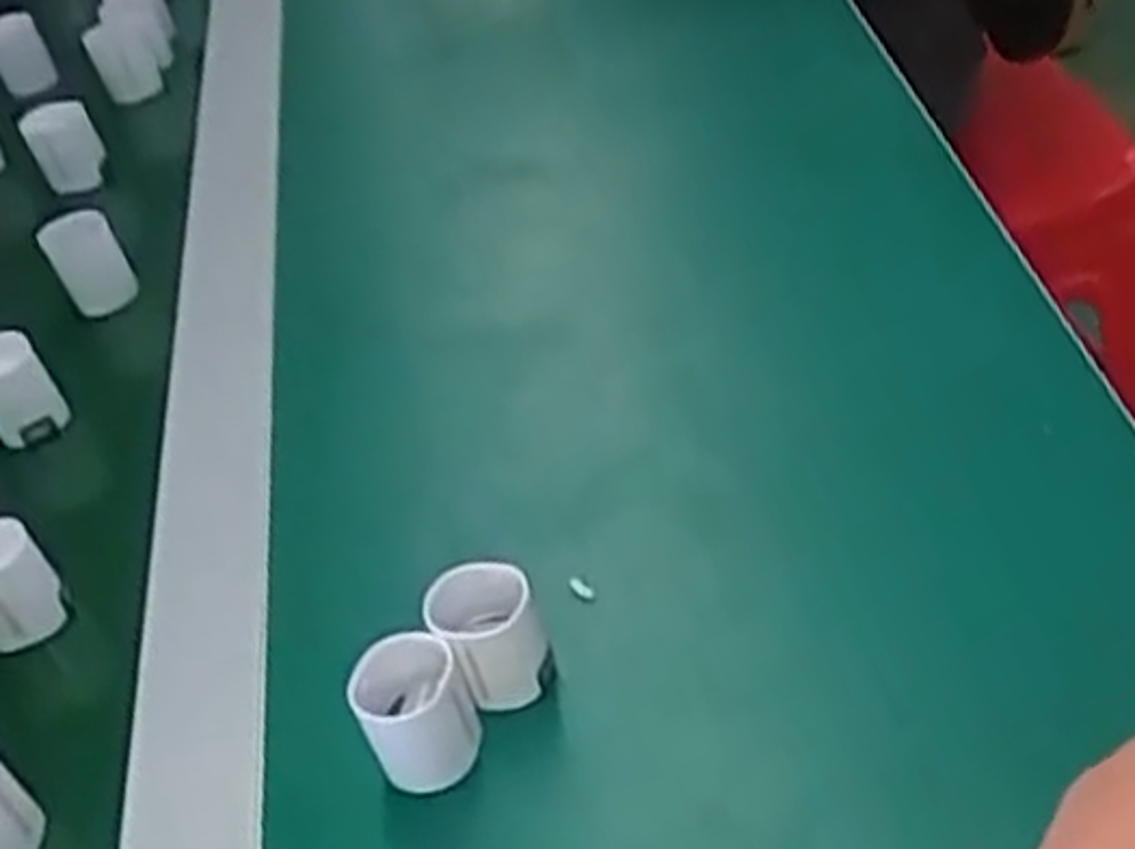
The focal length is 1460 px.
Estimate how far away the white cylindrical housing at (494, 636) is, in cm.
42.8
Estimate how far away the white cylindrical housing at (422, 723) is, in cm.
41.1
